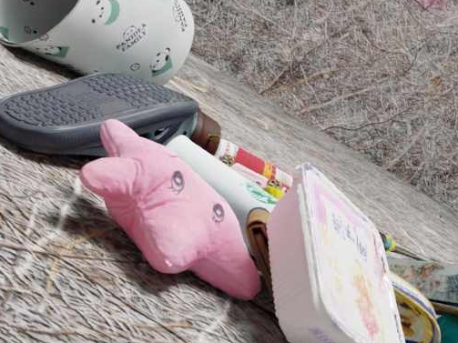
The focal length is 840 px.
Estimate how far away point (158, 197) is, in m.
0.673
